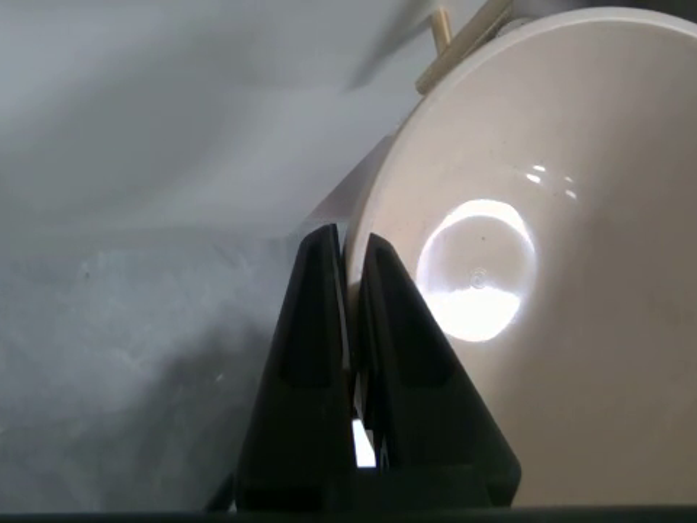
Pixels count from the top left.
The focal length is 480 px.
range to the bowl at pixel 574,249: 183 millimeters
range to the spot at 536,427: 170 millimeters
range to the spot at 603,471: 157 millimeters
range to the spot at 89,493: 634 millimeters
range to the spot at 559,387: 177 millimeters
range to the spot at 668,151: 158 millimeters
